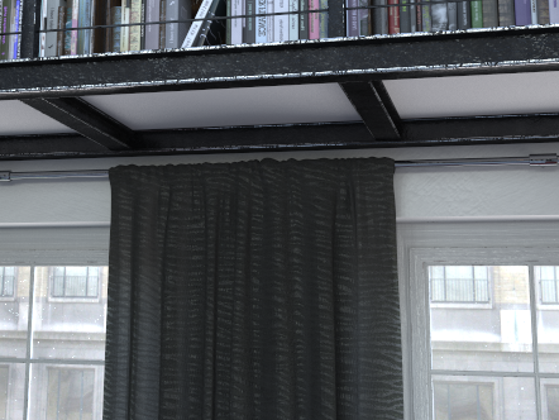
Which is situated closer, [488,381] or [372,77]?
[372,77]

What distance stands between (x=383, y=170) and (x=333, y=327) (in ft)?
1.66

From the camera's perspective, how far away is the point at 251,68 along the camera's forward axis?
281 cm

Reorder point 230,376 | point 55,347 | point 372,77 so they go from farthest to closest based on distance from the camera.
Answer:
point 55,347 > point 230,376 > point 372,77

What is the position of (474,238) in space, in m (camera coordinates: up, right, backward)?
(-0.08, 0.61, -3.69)

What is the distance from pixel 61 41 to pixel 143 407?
1.21 meters

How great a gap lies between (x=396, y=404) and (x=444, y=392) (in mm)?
246

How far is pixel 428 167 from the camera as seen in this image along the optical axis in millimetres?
3545

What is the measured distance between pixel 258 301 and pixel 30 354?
0.91 meters

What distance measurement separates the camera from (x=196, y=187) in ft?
12.0

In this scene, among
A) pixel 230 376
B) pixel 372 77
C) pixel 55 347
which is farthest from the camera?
pixel 55 347

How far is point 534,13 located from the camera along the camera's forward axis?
335 centimetres

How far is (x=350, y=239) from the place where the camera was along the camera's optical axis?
140 inches

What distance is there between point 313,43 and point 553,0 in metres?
0.94

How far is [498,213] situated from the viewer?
356 centimetres

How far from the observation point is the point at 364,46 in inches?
108

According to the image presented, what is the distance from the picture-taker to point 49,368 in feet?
12.9

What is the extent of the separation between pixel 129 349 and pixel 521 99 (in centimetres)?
144

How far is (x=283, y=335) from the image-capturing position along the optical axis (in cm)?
351

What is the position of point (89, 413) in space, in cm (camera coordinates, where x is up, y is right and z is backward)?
(-70, -65, -388)

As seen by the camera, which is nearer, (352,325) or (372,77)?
(372,77)

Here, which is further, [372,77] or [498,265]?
[498,265]

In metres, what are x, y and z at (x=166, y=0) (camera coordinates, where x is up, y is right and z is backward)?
(0.68, -0.36, -3.59)
